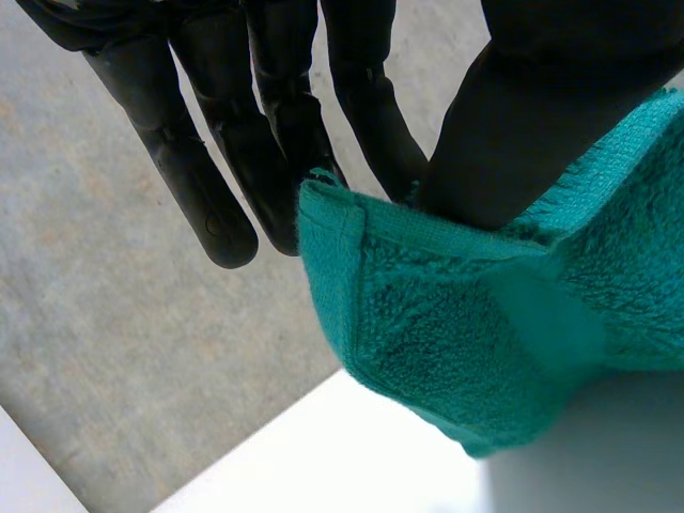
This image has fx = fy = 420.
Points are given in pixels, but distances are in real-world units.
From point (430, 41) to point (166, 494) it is 858 mm.
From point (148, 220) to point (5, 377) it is 286 mm.
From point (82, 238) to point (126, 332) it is 149 mm.
